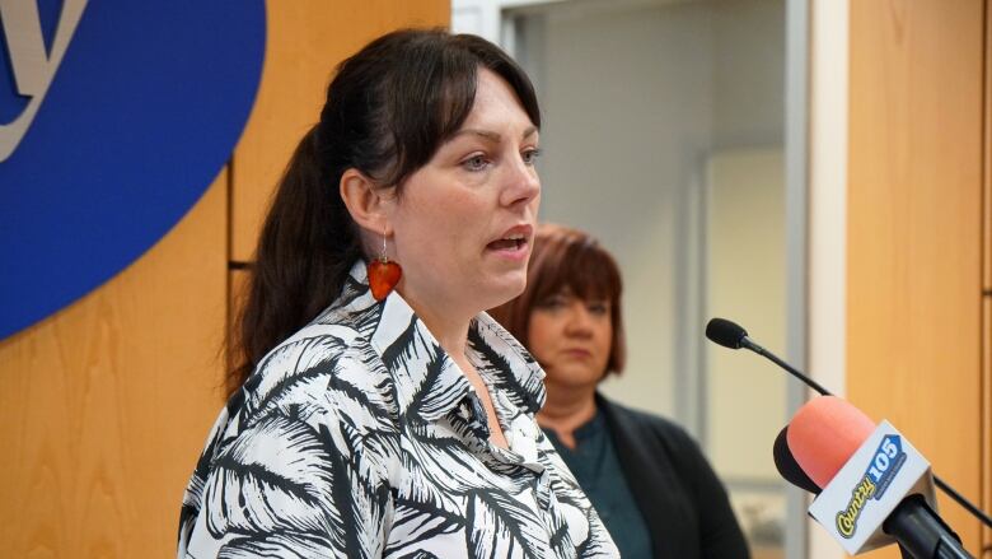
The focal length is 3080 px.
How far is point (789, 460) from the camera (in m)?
2.31
